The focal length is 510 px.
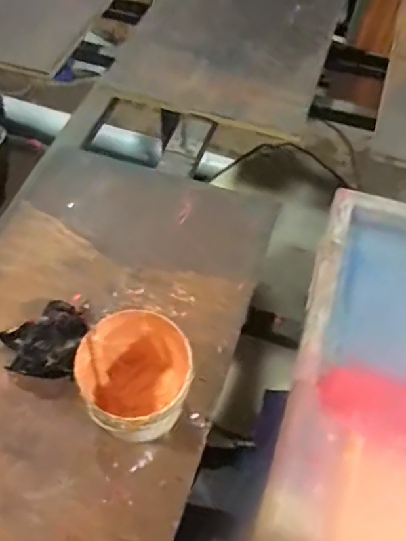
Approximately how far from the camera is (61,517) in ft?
1.90

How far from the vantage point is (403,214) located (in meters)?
0.83

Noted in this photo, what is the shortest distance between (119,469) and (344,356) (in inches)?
13.36

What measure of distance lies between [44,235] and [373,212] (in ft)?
1.71

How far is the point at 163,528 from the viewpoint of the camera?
0.58 m

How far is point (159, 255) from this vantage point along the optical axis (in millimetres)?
828

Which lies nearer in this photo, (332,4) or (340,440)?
(340,440)

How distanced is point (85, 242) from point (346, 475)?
19.45 inches

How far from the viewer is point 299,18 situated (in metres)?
1.14

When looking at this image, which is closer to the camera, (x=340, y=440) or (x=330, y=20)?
(x=340, y=440)

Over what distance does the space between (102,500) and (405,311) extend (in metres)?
0.51

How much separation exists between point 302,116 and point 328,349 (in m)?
0.55

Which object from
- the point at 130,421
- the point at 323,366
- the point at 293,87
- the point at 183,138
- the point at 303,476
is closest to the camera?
the point at 130,421

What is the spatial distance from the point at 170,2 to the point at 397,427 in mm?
1008

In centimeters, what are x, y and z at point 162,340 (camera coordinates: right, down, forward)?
(-5.0, 8.6, 63.1)

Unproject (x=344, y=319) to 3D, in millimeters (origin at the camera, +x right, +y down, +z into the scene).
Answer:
(206, 71, 755)

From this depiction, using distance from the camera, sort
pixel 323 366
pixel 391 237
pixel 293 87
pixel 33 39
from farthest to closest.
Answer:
pixel 33 39 > pixel 293 87 > pixel 391 237 > pixel 323 366

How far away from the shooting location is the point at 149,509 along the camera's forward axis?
1.922 ft

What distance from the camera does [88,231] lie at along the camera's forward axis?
0.85 metres

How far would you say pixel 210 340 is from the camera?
0.70m

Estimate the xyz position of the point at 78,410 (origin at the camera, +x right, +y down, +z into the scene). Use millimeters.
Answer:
(-154, 173, 627)

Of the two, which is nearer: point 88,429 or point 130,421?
point 130,421

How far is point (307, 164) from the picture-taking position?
1.63 meters
